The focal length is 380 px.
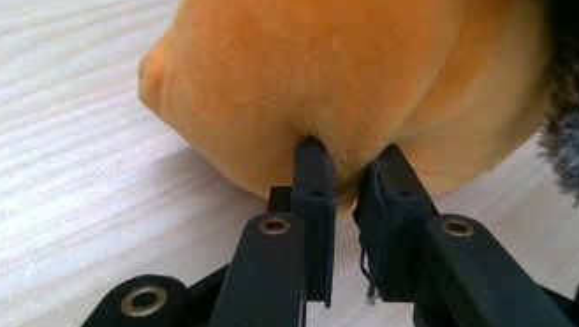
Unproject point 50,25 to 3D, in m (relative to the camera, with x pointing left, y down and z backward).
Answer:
(0.109, -0.063, -0.178)

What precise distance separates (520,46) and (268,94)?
6.4cm

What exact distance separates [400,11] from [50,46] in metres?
0.157

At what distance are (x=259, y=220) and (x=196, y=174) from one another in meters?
0.090

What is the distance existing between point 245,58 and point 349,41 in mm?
31

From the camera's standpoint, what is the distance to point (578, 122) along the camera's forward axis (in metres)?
0.080

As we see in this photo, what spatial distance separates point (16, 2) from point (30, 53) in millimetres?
32

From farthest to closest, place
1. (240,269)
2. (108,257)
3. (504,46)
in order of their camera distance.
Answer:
(108,257) → (504,46) → (240,269)

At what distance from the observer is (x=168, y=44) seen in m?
0.114

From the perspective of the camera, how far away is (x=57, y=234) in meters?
0.138

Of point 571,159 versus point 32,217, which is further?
point 32,217

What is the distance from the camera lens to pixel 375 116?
8.8 cm

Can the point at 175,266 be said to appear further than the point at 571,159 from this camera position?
Yes

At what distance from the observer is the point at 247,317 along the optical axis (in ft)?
0.172

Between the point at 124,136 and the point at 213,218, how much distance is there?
0.051 metres

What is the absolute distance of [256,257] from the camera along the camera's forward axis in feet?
0.211

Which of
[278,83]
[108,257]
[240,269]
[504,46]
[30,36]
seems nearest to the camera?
[240,269]

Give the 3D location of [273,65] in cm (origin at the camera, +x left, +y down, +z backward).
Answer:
(0.4, -2.8, -10.9)

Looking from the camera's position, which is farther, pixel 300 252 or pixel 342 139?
pixel 342 139

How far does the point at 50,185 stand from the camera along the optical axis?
5.71 inches

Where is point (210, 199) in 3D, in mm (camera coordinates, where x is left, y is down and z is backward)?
(31, 14, -155)

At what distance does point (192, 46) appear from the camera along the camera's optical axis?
117 mm

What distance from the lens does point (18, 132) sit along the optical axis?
0.152m
